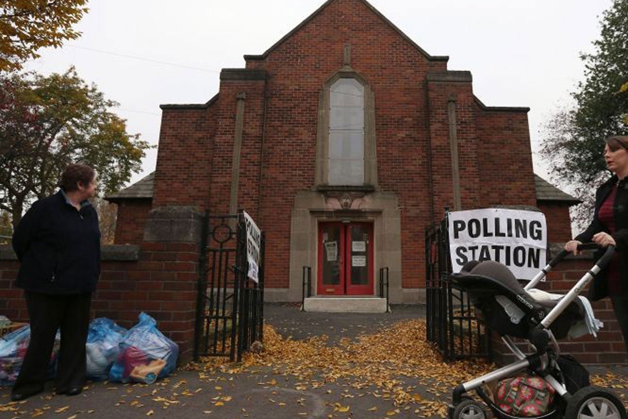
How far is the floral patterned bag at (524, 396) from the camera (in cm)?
256.2
